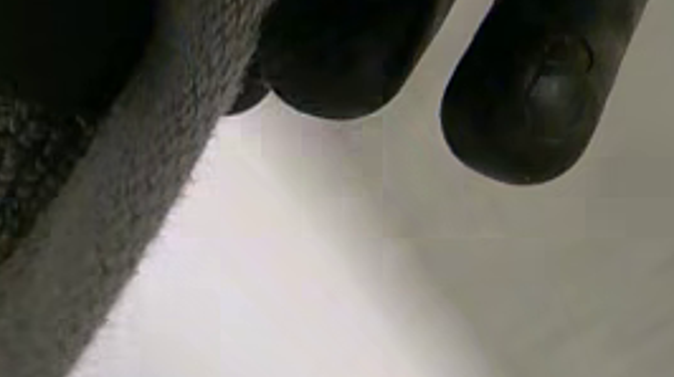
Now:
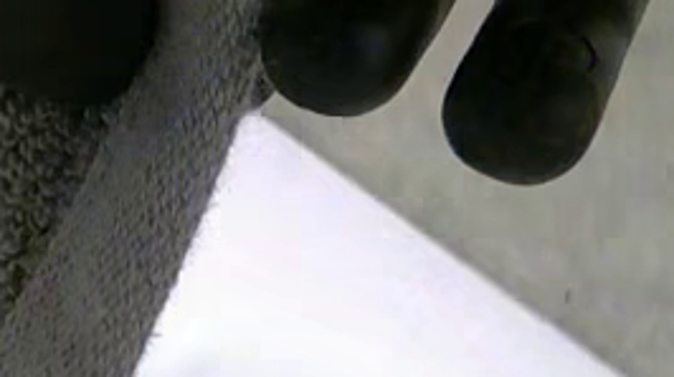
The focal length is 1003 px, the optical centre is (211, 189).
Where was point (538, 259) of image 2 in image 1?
[464, 371]
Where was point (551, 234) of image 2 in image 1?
[482, 354]
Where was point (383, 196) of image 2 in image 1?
[349, 269]
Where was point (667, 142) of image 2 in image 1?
[608, 315]
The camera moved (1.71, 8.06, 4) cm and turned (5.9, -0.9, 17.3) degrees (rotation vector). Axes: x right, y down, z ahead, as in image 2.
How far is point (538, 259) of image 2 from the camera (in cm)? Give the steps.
Same point in image 1: (464, 371)
Lens distortion: small
With the camera's turn undone = (464, 371) rotated by (-5.9, 0.9, -17.3) degrees = (545, 391)
Parallax in y = 391 - 259 = 132 px
Pixels from centre = 391 - 189 = 202 px
Depth = (focal length × move down - pixels from centre × move ahead) / parallax = (1003 × 8.06 - 202 × 4) / 132 = (8084.18 - 808) / 132 = 7276.18 / 132 = 55.1 cm
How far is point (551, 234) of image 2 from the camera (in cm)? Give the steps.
Same point in image 1: (482, 354)
Lens distortion: small
With the camera's turn undone = (482, 354) rotated by (-5.9, 0.9, -17.3) degrees = (557, 368)
Parallax in y = 368 - 234 = 134 px
Pixels from centre = 368 - 189 = 179 px
Depth = (focal length × move down - pixels from centre × move ahead) / parallax = (1003 × 8.06 - 179 × 4) / 134 = (8084.18 - 716) / 134 = 7368.18 / 134 = 55.0 cm
